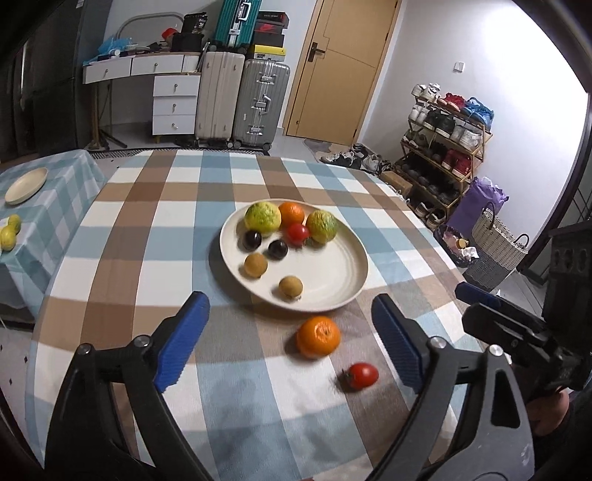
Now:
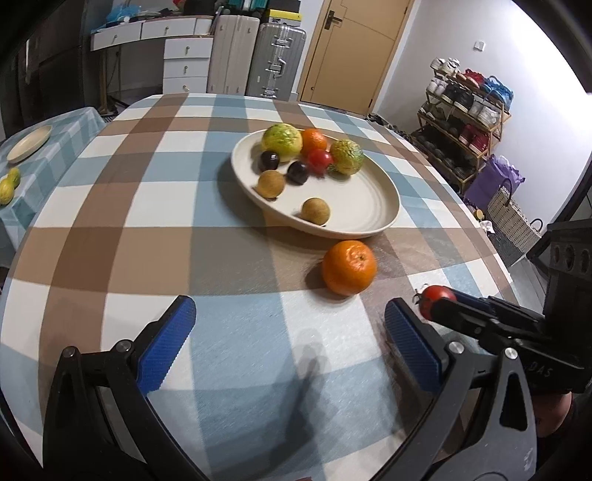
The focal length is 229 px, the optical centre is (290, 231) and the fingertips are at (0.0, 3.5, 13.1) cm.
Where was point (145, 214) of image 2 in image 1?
[152, 294]
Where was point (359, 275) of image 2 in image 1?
[325, 346]
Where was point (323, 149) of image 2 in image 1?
[300, 223]
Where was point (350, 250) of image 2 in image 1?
[318, 326]
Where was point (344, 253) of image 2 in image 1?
[313, 329]
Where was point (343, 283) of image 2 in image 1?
[314, 351]
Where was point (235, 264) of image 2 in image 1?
[229, 337]
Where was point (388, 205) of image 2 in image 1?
[359, 269]
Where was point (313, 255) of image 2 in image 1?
[291, 325]
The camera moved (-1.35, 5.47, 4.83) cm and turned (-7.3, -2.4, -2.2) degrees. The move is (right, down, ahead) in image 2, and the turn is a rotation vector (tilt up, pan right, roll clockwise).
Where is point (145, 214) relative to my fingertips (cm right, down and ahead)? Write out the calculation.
In image 1: (152, 294)
Lens distortion: too large to triangulate
Estimated depth ~ 19.0 cm
Right of the camera ~ -14.1 cm
Down from the camera ~ -1.7 cm
From the fingertips = (right, down, depth) - fingertips = (-14.1, -1.7, 19.0) - (0.0, 3.5, 13.1) = (-14.1, -5.2, 5.9) cm
Between the fingers? no
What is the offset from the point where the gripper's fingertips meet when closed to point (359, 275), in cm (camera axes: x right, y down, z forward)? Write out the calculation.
In image 1: (325, 346)
Lens distortion: too large to triangulate
Estimated depth ~ 16.8 cm
Right of the camera ~ 5.3 cm
Down from the camera ~ 3.4 cm
From the fingertips = (right, down, depth) - fingertips = (5.3, 3.4, 16.8) - (0.0, 3.5, 13.1) = (5.3, -0.1, 3.7) cm
Between the fingers? no
